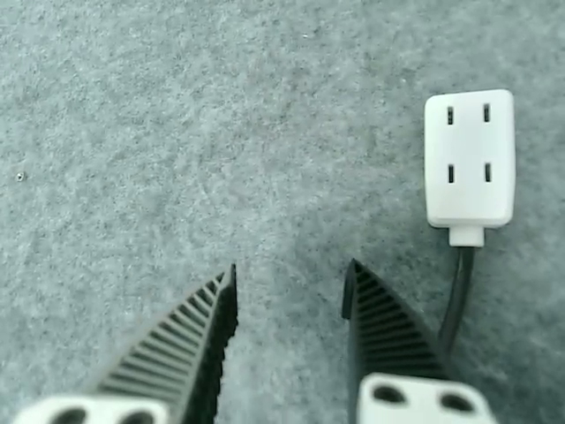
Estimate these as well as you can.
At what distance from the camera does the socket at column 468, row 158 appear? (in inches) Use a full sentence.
The distance from the camera to the socket at column 468, row 158 is 5.6 inches.
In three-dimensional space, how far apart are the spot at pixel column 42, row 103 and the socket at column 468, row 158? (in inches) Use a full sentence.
The socket at column 468, row 158 lies at a distance from the spot at pixel column 42, row 103 of about 9.3 inches.
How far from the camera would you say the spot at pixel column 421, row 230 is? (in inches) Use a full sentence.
The spot at pixel column 421, row 230 has a depth from the camera of 6.3 inches.
